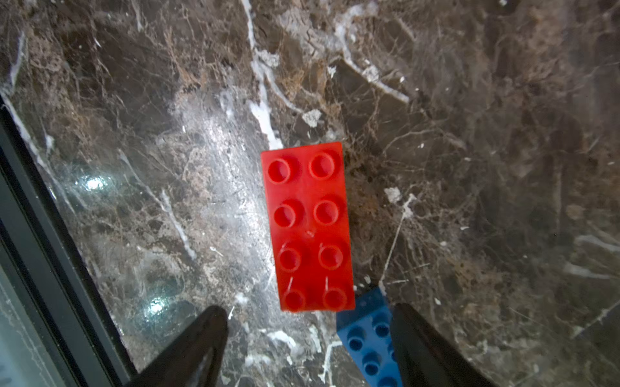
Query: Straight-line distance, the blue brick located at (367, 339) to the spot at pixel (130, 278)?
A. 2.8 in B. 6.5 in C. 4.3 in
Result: B.
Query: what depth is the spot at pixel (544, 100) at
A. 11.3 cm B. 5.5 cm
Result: A.
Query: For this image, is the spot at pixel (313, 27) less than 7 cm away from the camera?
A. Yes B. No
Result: B.
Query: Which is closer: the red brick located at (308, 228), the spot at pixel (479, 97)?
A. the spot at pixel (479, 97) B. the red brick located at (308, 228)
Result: B.
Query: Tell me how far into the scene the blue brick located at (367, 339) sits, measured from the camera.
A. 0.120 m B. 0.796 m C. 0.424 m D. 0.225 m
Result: A.
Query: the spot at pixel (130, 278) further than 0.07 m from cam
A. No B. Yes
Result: B.
